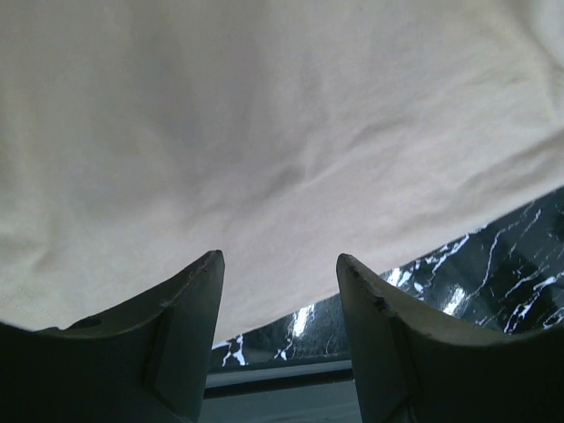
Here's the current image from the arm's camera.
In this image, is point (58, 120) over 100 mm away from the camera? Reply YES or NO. YES.
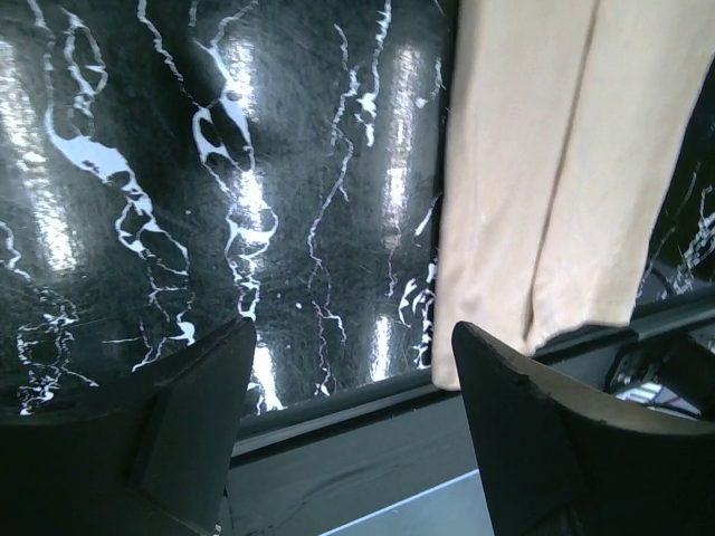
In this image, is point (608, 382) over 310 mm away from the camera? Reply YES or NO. YES.
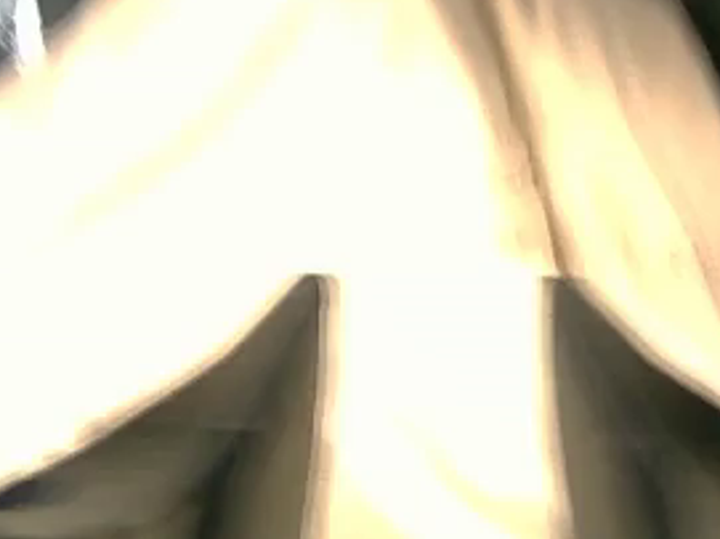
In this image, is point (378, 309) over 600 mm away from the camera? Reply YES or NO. NO.
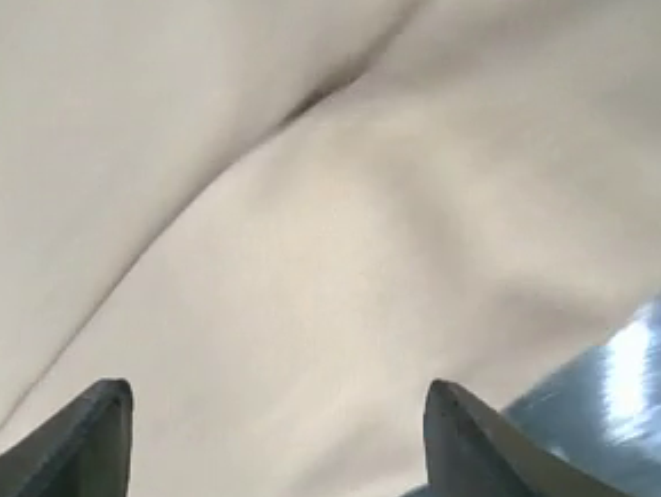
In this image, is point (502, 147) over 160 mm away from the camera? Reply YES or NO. YES.
